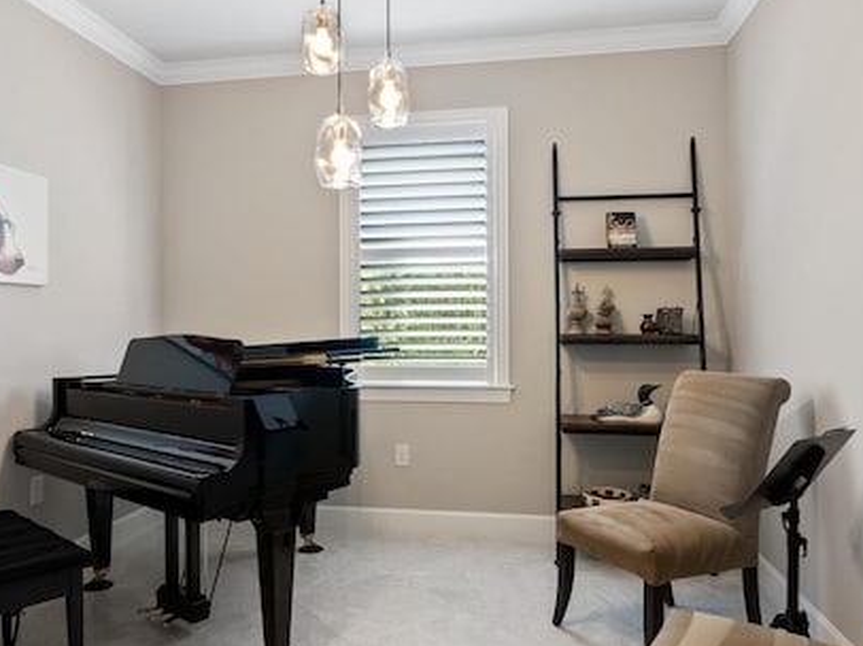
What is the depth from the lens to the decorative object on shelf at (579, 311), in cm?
370.3
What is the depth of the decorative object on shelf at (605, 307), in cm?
367.4
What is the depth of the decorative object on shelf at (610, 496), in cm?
352.1
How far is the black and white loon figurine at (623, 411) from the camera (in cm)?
350.2
